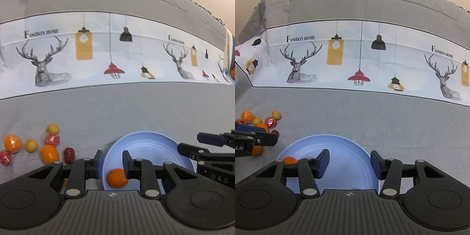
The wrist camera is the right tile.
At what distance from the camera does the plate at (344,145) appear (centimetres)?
27.2

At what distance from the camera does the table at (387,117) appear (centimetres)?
35.7

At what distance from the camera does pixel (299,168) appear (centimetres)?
7.9

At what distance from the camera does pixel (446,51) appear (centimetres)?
44.3

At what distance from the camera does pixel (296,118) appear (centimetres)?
34.2

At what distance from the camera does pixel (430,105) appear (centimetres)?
40.7

